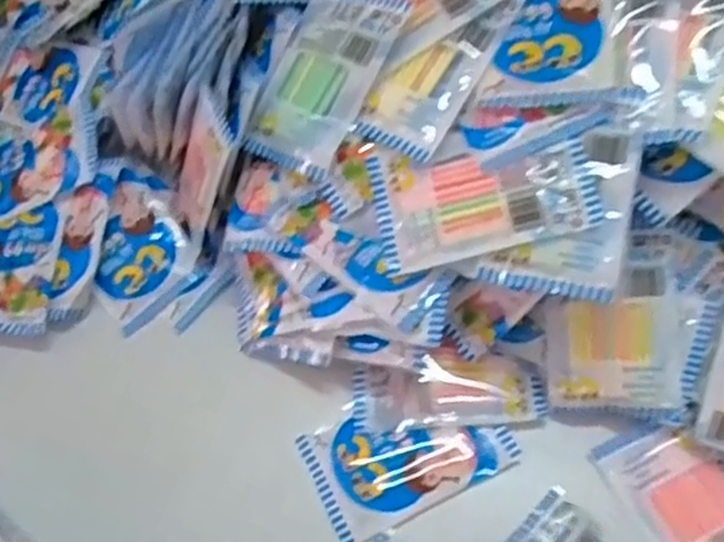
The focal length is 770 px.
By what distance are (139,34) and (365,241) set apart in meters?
0.177

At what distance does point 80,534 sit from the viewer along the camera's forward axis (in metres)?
0.501

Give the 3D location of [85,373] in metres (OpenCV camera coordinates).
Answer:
(-0.177, 0.065, 0.493)

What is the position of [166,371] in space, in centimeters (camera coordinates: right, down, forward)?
(-13.5, 7.0, 53.3)

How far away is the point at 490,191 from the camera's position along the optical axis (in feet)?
1.218

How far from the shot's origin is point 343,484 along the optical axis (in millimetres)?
404

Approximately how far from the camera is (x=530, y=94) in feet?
1.232

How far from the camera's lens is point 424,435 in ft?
1.367

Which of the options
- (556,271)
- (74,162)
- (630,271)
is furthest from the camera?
(74,162)

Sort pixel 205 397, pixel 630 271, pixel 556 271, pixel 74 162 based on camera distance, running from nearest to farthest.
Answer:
pixel 556 271 → pixel 630 271 → pixel 74 162 → pixel 205 397

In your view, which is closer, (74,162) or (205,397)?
(74,162)

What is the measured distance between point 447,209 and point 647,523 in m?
0.191

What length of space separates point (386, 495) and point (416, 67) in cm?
22.1

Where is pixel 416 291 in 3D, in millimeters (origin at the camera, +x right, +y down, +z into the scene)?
(27, 10, 382)

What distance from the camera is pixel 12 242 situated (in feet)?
1.519

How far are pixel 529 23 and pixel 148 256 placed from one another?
252 millimetres

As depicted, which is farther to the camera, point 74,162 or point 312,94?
point 74,162

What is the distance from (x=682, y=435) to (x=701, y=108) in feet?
0.546

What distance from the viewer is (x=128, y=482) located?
521 mm

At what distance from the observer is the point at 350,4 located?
16.19 inches

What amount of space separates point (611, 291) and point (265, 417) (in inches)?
11.79

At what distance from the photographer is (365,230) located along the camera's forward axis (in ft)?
1.297

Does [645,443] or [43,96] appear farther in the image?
[43,96]
